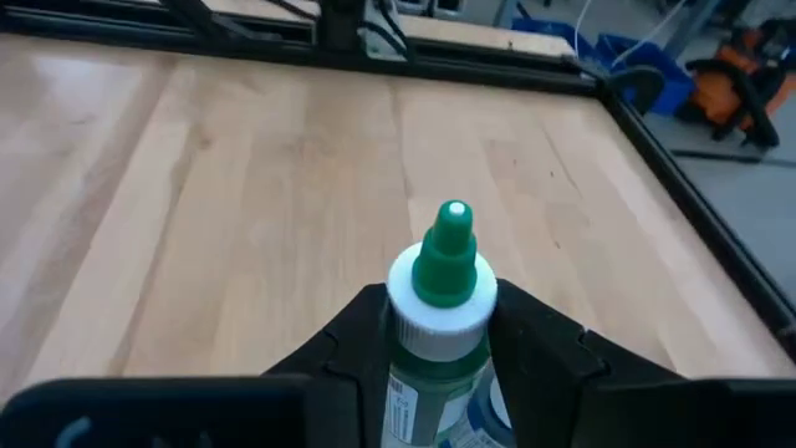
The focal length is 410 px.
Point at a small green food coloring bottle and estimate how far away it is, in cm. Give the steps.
Location: (447, 266)
Edges: (395, 322), (485, 324)
Size in the image = sqrt((485 - 395)^2 + (324 - 322)^2) = 90 px
Actual size ≈ 2.0 cm
Distance = focal length * actual size / size in the image = 410 * 2.0 / 90 = 9.1 cm
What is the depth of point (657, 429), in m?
0.044
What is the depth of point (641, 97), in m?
0.556
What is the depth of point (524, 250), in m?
0.351
